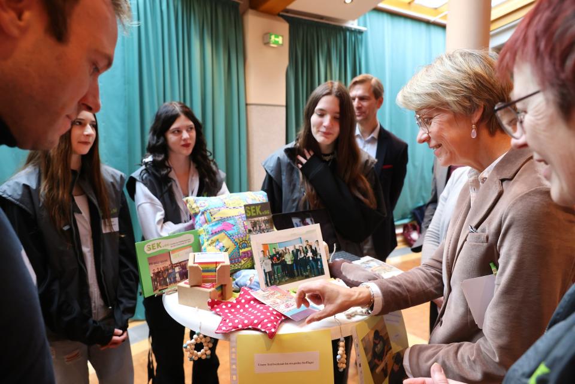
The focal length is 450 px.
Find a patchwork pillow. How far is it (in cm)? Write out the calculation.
Location: (225, 225)
Opposite edges: (214, 196), (243, 269)
Size in pixels = sqrt((243 - 214)^2 + (269 - 196)^2) = 79 px
Physical size ≈ 34.9 cm
Depth = focal length * physical size / size in pixels = 450 * 34.9 / 79 = 198.8 cm
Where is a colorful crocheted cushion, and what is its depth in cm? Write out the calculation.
Location: (221, 206)
Opposite edges: (190, 212), (267, 196)
Size in pixels = sqrt((267 - 190)^2 + (212 - 196)^2) = 79 px
Physical size ≈ 35.9 cm
Depth = focal length * physical size / size in pixels = 450 * 35.9 / 79 = 204.5 cm
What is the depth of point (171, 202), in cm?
245.4
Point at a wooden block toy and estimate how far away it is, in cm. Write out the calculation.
Location: (203, 293)
Opposite edges: (178, 296), (231, 290)
Size in pixels = sqrt((231 - 178)^2 + (296 - 290)^2) = 53 px
Physical size ≈ 20.4 cm
Depth = focal length * physical size / size in pixels = 450 * 20.4 / 53 = 173.2 cm
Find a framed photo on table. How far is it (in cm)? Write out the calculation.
Location: (290, 257)
Opposite edges: (253, 260), (324, 253)
Size in pixels = sqrt((324 - 253)^2 + (260 - 253)^2) = 71 px
Physical size ≈ 28.9 cm
Depth = focal length * physical size / size in pixels = 450 * 28.9 / 71 = 183.2 cm
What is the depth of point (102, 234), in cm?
218.6
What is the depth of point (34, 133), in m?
0.980
